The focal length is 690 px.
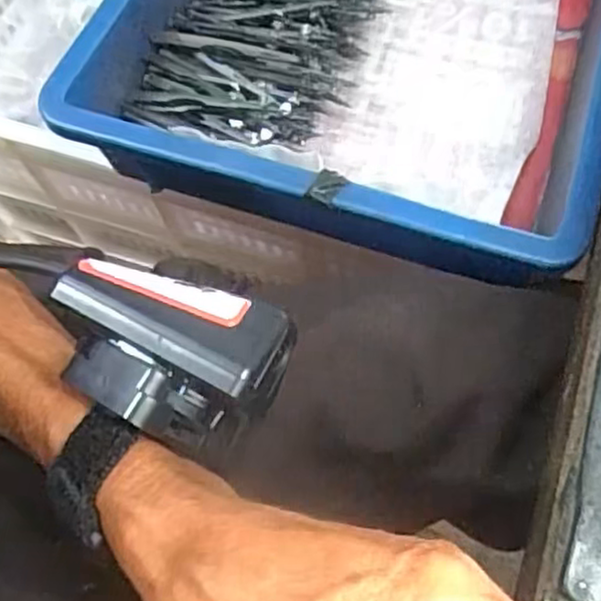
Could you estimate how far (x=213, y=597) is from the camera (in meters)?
0.170

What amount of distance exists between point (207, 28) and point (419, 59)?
0.139 m

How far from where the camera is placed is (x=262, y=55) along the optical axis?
404 mm

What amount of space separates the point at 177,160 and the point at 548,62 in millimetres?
255

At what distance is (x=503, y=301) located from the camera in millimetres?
322

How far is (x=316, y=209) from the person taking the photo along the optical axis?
0.344m

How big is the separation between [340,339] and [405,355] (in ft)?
0.101

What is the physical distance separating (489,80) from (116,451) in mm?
338

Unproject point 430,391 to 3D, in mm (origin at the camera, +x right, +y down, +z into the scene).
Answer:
(59, 40, 316)

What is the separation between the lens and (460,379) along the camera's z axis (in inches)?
12.41

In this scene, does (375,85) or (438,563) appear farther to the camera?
(375,85)

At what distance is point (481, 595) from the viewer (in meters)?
0.162

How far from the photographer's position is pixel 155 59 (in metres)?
0.411

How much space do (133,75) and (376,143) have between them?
153 millimetres

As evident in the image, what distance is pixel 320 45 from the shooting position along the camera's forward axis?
40.6cm

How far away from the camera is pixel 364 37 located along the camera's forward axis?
432 mm

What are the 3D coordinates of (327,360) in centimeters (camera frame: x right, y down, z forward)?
(1.3, 2.6, 31.9)

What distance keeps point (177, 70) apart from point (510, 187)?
212 mm

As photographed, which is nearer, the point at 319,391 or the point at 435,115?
the point at 319,391

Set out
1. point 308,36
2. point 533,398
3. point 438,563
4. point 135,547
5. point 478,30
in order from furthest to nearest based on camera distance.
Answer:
point 478,30 → point 308,36 → point 533,398 → point 135,547 → point 438,563

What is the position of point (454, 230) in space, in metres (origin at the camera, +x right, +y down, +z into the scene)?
(0.071, -0.033, 0.314)

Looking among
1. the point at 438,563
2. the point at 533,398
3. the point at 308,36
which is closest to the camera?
the point at 438,563

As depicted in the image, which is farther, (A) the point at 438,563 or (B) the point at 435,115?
(B) the point at 435,115
